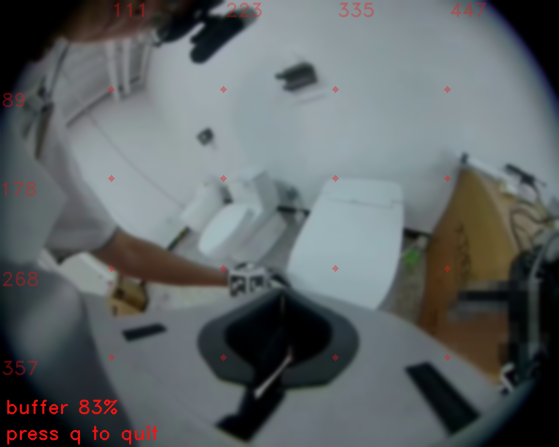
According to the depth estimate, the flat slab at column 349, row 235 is 47.2cm from the camera.
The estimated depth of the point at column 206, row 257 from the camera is 147.5cm.
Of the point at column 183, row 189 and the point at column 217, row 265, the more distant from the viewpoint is the point at column 183, row 189.
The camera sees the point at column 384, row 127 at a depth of 45.0cm.
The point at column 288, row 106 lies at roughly 62.1cm from the camera.
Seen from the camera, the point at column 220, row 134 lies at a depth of 107.8cm.
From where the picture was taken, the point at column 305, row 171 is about 92.7cm away.
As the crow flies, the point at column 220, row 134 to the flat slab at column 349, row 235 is 139.4cm.
